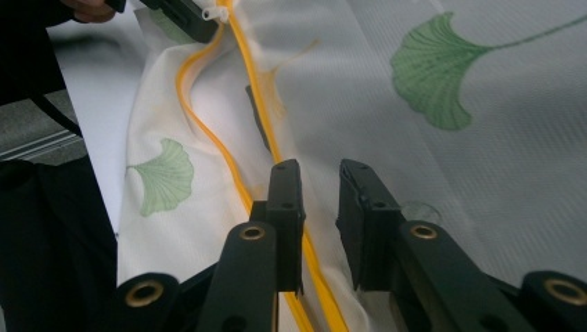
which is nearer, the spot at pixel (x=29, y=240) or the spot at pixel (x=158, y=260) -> the spot at pixel (x=158, y=260)
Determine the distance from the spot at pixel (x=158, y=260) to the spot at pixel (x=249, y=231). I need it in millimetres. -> 111 mm
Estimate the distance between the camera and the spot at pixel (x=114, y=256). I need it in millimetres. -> 248 mm
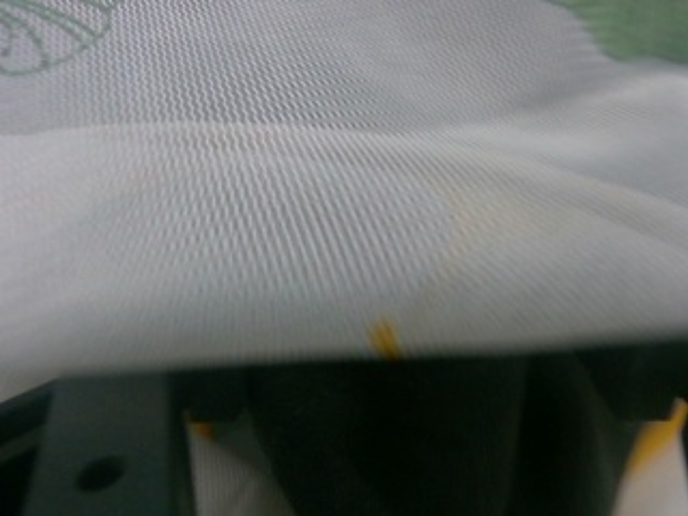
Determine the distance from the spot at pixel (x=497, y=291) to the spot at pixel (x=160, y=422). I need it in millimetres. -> 57 mm
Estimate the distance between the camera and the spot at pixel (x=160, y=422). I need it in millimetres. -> 65 mm
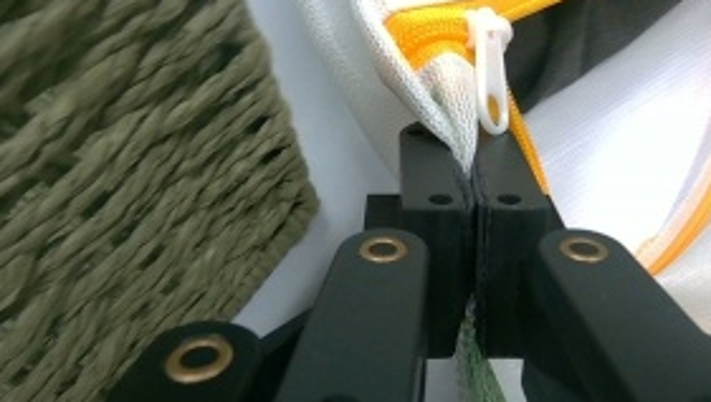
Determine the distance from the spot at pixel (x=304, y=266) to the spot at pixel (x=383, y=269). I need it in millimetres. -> 68 mm
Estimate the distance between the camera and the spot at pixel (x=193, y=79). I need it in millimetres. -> 85 mm
